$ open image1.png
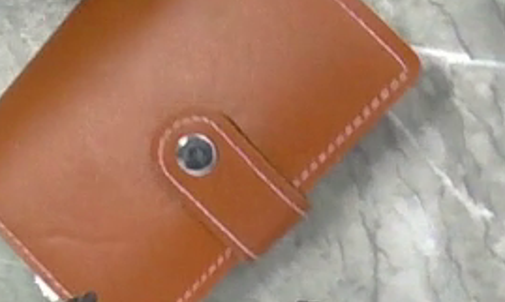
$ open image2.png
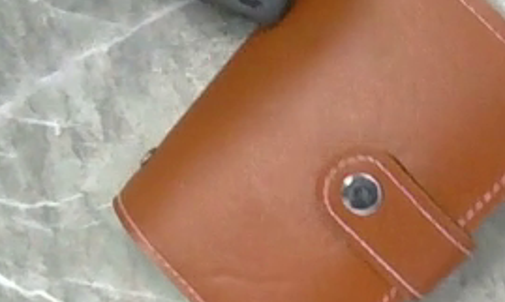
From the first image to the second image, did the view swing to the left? yes
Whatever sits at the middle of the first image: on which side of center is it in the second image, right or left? right
